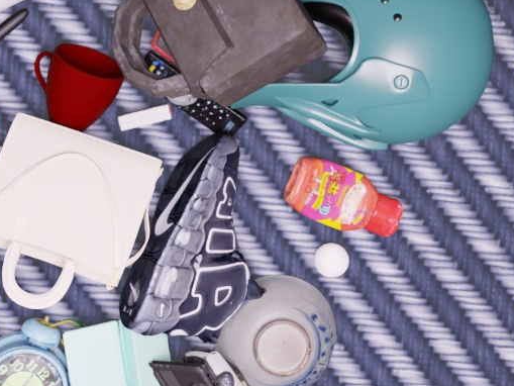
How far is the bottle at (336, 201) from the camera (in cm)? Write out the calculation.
Edge pixels: (289, 177), (400, 221)
Real span across the view ~ 14.1 cm
Span in the image = sqrt((400 - 289)**2 + (221 - 177)**2) = 119 px
Focal length ~ 930 px
Distance from the camera = focal length * real span / span in the image = 930 * 14.1 / 119 = 110.2 cm
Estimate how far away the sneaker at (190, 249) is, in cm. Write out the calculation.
Edge pixels: (230, 134), (143, 335)
Real span across the view ~ 25.1 cm
Span in the image = sqrt((230 - 143)**2 + (335 - 134)**2) = 219 px
Distance from the camera = focal length * real span / span in the image = 930 * 25.1 / 219 = 106.6 cm
